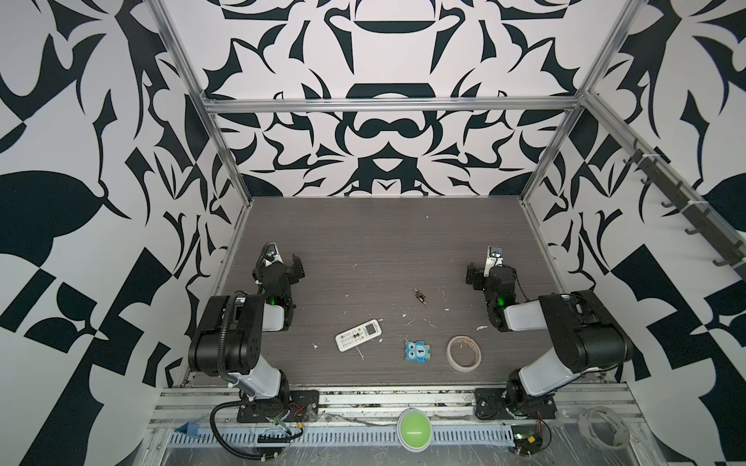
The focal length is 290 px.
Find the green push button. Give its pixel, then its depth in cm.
(414, 425), 71.0 cm
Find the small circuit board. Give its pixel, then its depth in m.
(527, 440), 0.716 m
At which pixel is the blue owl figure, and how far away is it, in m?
(420, 350), 0.828 m
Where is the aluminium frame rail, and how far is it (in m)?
(298, 102), 0.960 m
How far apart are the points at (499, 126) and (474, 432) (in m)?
0.929
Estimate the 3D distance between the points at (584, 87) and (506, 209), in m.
0.492
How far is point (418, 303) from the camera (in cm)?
94.1
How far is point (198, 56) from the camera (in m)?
0.854
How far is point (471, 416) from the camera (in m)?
0.737
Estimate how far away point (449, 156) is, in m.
1.127
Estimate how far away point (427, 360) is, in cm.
82.2
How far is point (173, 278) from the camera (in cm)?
83.3
